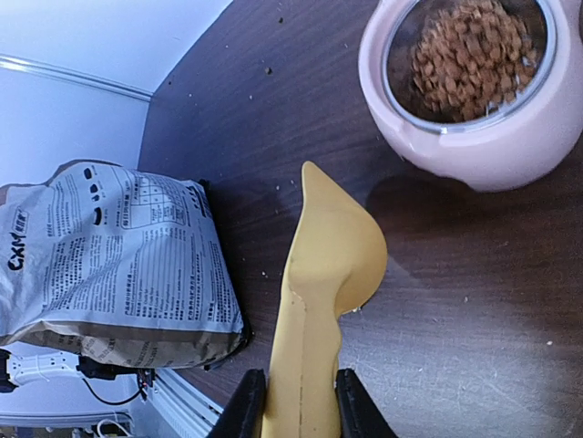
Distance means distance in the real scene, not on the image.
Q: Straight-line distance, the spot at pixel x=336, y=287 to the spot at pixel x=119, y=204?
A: ~0.255 meters
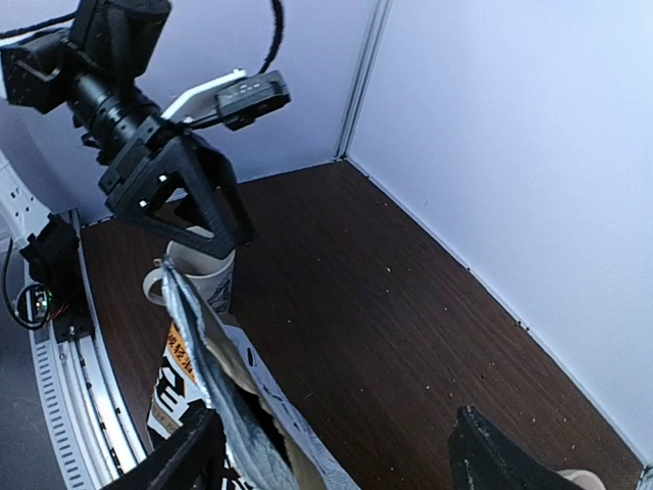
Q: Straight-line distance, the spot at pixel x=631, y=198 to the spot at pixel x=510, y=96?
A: ~0.300 meters
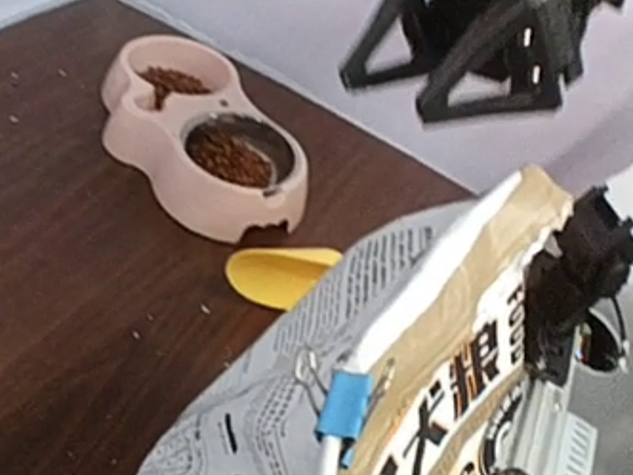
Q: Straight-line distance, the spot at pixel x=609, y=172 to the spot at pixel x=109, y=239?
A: ~0.622 meters
